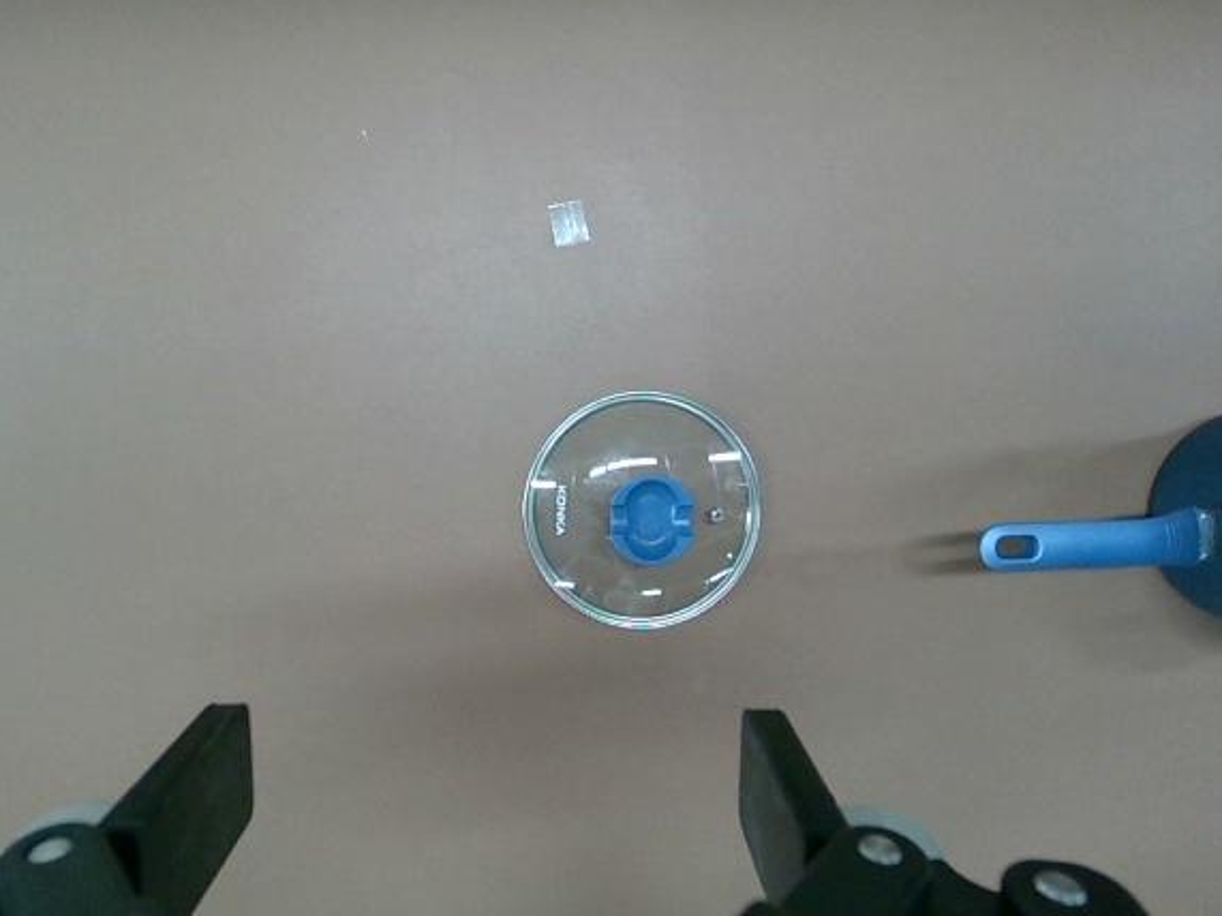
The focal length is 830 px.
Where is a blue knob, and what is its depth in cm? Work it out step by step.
Location: (653, 508)
Edges: (649, 566), (653, 478)
Apparent span = sqrt((653 - 649)**2 + (566 - 478)**2) = 88 px
Actual span ~ 6.0 cm
Distance = focal length * actual span / apparent span = 830 * 6.0 / 88 = 56.6 cm
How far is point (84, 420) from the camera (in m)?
0.60
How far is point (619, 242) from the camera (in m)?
0.60
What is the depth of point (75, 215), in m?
0.59
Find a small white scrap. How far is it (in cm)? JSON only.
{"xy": [568, 215], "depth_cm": 59.6}
